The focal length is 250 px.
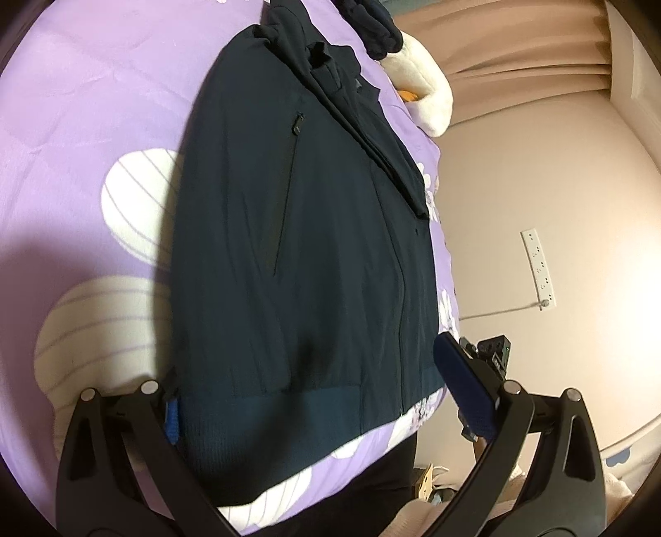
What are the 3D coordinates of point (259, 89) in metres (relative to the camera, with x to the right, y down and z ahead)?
(-0.060, -0.145, 0.171)

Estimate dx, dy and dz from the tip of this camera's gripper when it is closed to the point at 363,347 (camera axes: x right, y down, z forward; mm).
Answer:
(28, 36, 73)

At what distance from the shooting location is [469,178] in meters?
1.348

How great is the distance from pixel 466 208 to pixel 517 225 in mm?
331

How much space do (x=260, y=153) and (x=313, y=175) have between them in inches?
2.44

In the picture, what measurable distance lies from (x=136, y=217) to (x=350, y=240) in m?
0.180

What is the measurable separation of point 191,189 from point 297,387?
119 mm

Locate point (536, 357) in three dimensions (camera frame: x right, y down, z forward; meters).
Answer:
(0.957, 0.443, 0.829)

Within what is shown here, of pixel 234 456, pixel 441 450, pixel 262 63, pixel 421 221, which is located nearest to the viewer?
pixel 234 456

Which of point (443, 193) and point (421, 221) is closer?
point (421, 221)

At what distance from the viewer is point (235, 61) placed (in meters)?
0.149

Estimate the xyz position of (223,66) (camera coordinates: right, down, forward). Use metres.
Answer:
(-0.081, -0.148, 0.137)

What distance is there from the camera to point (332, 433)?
144 mm

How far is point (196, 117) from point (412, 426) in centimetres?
39.8

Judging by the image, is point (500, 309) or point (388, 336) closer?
point (388, 336)

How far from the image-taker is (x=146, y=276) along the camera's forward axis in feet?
0.278

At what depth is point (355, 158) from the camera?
31.6cm

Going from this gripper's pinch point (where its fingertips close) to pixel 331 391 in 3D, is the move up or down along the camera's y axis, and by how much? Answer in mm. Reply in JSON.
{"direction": "down", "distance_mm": 52}

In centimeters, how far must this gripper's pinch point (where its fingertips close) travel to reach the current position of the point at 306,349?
2.8

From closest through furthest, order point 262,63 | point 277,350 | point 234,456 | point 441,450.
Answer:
1. point 234,456
2. point 277,350
3. point 262,63
4. point 441,450

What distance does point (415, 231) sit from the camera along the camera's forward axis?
0.493 meters

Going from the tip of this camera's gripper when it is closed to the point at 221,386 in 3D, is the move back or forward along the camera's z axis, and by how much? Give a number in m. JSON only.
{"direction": "back", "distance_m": 0.039}

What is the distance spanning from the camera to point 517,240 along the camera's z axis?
3.521ft

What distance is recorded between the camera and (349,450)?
6.34 inches

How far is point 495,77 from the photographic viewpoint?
3.391 feet

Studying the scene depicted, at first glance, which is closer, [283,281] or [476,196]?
[283,281]
